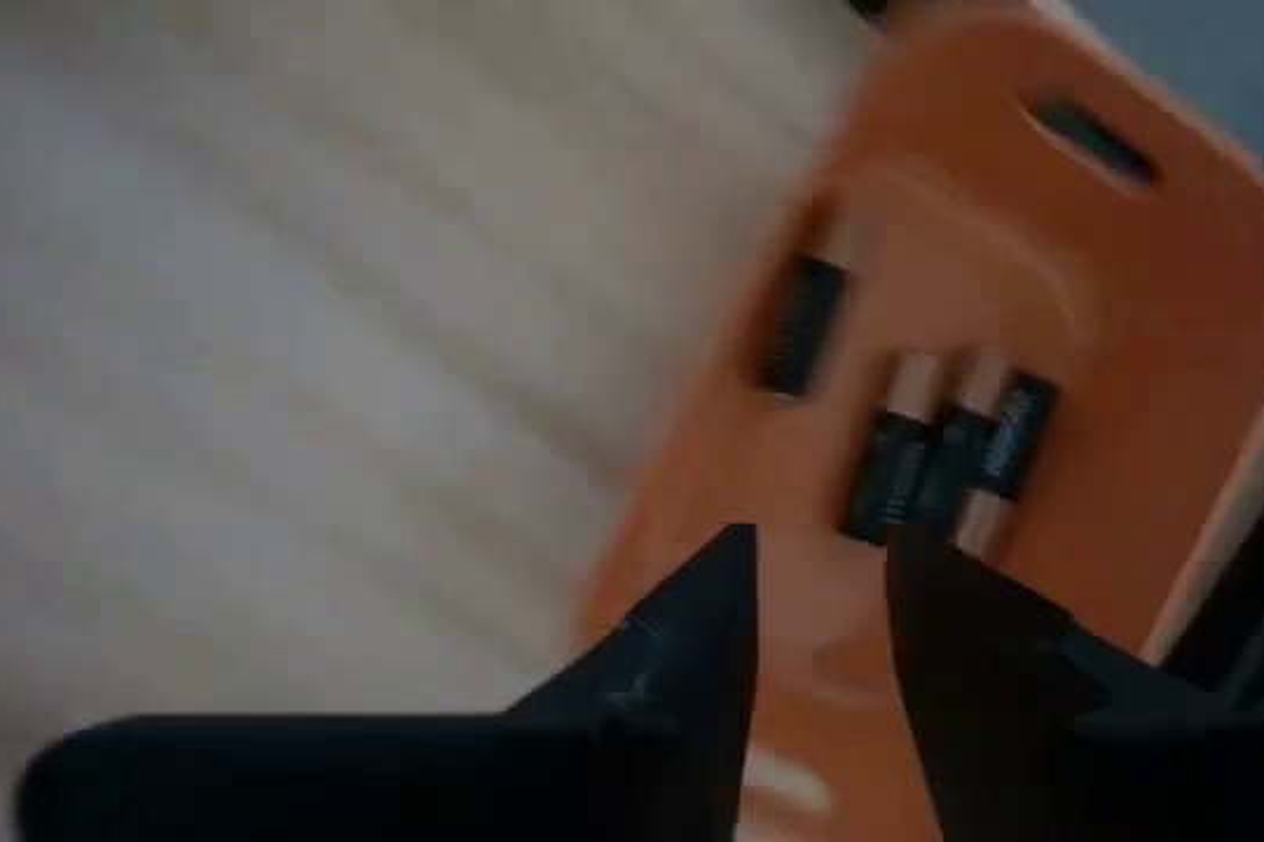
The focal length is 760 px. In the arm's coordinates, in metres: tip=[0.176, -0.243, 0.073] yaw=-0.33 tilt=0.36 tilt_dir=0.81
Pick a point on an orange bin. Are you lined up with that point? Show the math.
Orange bin: at (1159, 305)
Spot straight below the gripper: (736, 488)
Gap right in the picture ≈ 0.097 m
Gap up in the picture ≈ 0.044 m
Picture right, in the arm's axes = (cos(yaw), sin(yaw)) = (cos(-0.33), sin(-0.33)) = (0.946, -0.324)
Picture up, in the arm's axes = (-sin(yaw), cos(yaw)) = (0.324, 0.946)
Move = gap right × picture right + gap up × picture up = 0.097 × (0.946, -0.324) + 0.044 × (0.324, 0.946) = (0.106, 0.010) m
Target = tip + move = (0.176, -0.243) + (0.106, 0.010) = (0.282, -0.233) m
Distance to move = √(0.106² + 0.010²) = 0.106 m
Lined up (within 0.02 m)? 0.106 ≥ 0.02, so no
